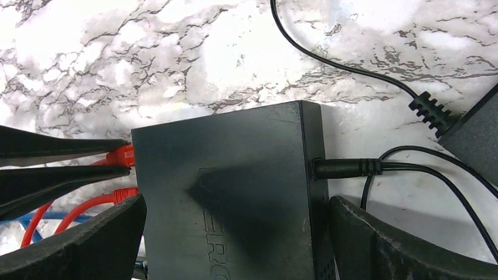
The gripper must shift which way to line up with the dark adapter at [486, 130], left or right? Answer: Right.
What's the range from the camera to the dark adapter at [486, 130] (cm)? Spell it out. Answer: Nine centimetres.
